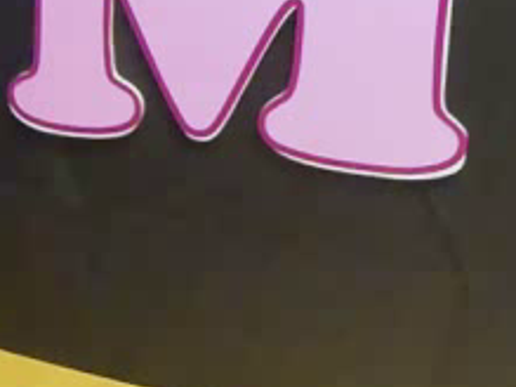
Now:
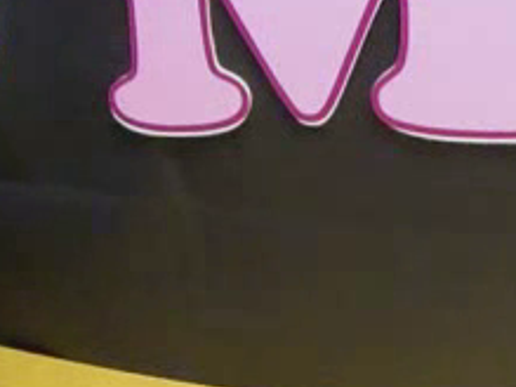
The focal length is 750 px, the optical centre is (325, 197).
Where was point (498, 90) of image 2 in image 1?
[380, 126]
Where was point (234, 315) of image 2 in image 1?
[108, 309]
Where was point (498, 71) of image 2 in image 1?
[382, 108]
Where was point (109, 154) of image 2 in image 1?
[2, 145]
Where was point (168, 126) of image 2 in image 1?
[62, 125]
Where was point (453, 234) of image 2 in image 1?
[322, 255]
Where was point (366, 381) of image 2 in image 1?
[229, 382]
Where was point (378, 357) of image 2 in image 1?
[241, 361]
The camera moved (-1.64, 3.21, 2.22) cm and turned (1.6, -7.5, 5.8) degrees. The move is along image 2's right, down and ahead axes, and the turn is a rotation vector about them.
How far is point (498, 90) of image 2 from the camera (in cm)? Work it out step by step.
Same point in image 1: (380, 126)
Lens distortion: too large to triangulate
Estimated depth ≈ 50.0 cm
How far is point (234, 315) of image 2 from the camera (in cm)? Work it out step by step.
Same point in image 1: (108, 309)
Lens distortion: too large to triangulate
Estimated depth ≈ 66.3 cm
